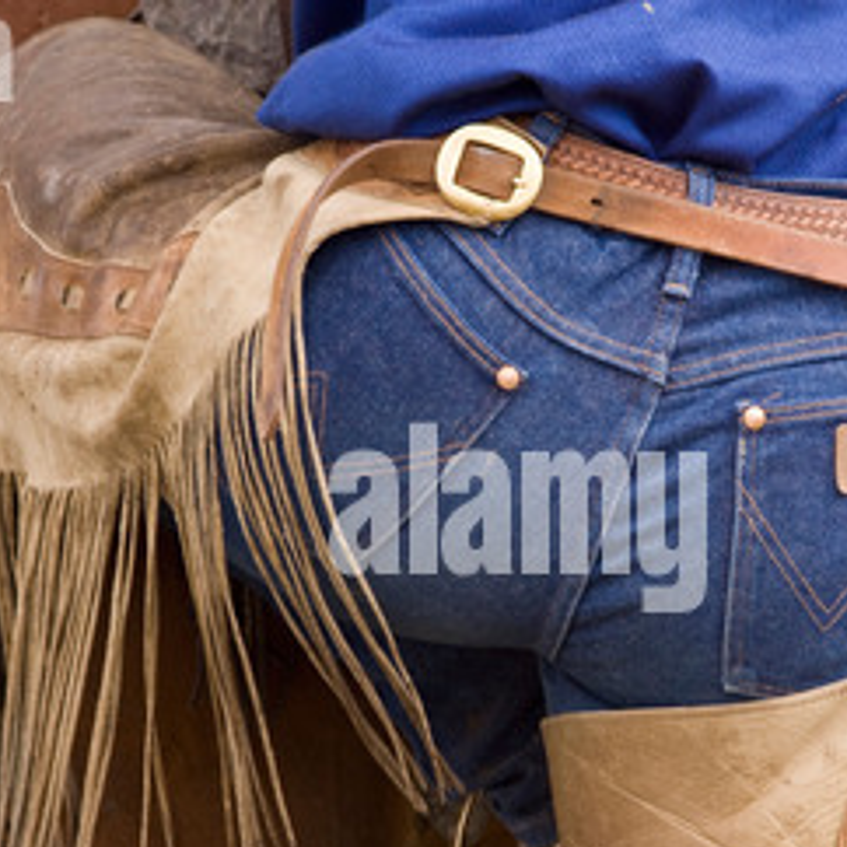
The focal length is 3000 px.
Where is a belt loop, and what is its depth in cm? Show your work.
Location: (687, 257)
Opposite edges: (677, 299), (705, 169)
Size in the image = √((705 - 677)² + (299 - 169)²) = 133 px
True size ≈ 7.0 cm
Distance = focal length · true size / size in the image = 3000 · 7.0 / 133 = 157.9 cm
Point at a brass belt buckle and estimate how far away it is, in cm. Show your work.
Location: (519, 180)
Opposite edges: (439, 162), (544, 183)
Size in the image = √((544 - 439)² + (183 - 162)²) = 107 px
True size ≈ 5.7 cm
Distance = focal length · true size / size in the image = 3000 · 5.7 / 107 = 159.8 cm
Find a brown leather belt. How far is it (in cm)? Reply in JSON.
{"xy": [631, 208], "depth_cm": 159.2}
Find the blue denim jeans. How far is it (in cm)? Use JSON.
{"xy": [628, 477], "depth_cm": 159.5}
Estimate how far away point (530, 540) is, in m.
1.613
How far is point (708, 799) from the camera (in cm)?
164.2
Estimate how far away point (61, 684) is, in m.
1.730
